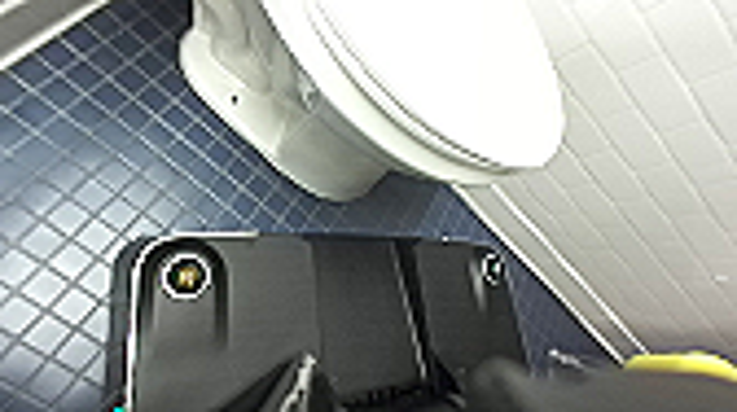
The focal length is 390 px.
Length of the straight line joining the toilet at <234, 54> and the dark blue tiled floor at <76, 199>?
410 millimeters
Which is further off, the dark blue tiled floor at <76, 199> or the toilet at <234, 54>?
the toilet
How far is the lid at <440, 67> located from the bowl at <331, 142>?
337 millimeters
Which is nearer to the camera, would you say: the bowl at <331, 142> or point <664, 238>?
the bowl at <331, 142>
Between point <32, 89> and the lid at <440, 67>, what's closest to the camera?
the lid at <440, 67>
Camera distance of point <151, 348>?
429 millimeters
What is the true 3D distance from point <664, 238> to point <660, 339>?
520 millimeters
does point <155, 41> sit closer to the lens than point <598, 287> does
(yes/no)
yes
